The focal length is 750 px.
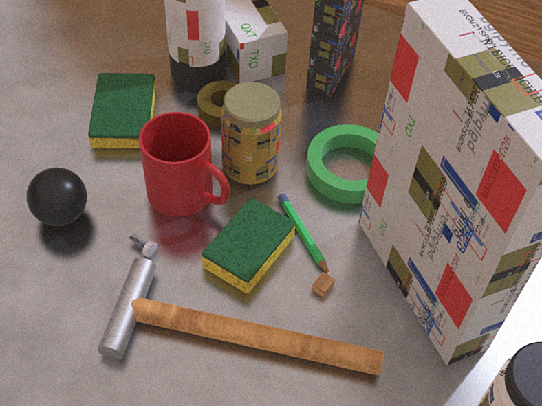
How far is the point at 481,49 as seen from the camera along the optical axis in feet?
1.990

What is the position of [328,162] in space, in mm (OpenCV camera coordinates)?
(72, -51, 946)

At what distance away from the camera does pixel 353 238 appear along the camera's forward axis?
87.6cm

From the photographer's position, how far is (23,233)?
861mm

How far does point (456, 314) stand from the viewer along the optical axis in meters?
0.726

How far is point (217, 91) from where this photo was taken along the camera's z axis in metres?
0.991

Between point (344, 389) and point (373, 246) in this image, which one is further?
point (373, 246)

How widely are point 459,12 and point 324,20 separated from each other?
0.314 m

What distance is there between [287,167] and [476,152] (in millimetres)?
360

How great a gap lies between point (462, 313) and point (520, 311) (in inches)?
5.69

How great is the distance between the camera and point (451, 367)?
77.9cm

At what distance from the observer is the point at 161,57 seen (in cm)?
105.4

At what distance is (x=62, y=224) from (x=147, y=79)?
24.7 centimetres

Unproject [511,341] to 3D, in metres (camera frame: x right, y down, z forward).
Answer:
(0.256, 0.147, 0.801)

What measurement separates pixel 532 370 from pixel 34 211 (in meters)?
0.557

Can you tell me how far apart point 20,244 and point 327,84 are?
442 mm

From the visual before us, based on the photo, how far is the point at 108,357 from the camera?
76.8 centimetres

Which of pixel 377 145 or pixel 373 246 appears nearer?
pixel 377 145

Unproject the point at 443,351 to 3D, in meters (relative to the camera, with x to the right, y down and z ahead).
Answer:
(0.178, 0.153, 0.775)

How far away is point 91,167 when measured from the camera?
36.44 inches
